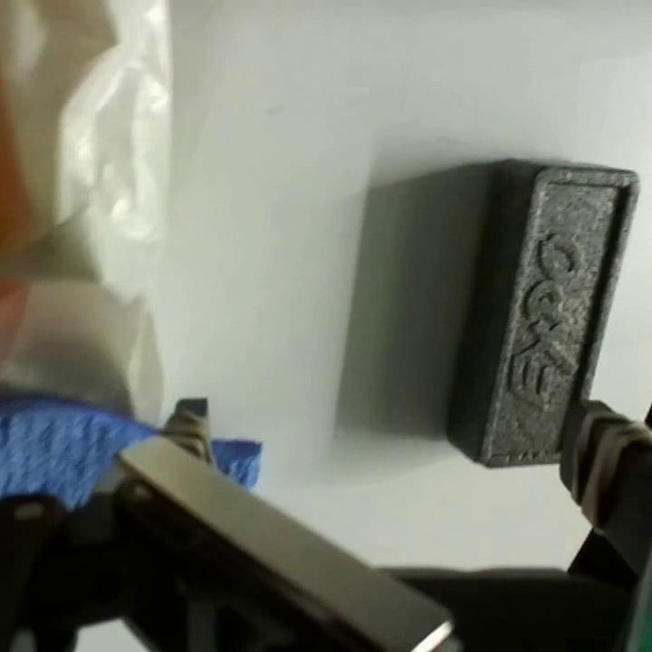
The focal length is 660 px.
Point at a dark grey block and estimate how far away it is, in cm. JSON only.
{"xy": [560, 202], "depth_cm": 25.5}
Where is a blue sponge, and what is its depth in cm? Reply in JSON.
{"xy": [45, 440], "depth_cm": 23.4}
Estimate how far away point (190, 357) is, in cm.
26.4
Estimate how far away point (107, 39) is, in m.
0.15
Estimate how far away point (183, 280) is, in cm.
25.3
